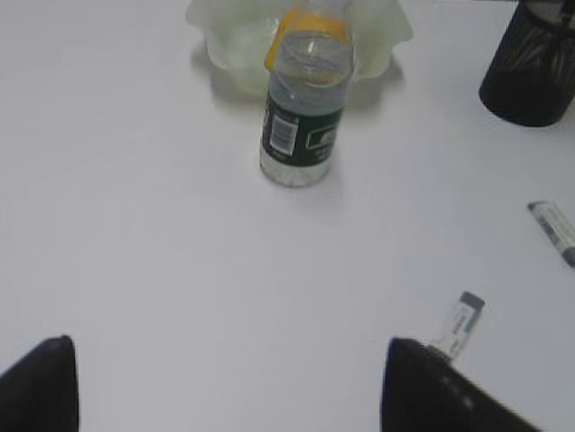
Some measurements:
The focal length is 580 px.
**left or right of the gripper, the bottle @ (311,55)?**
right

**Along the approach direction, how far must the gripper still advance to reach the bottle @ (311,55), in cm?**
approximately 31.1 cm

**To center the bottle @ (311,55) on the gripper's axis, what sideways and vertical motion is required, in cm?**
right: 6.1 cm, up: 3.9 cm

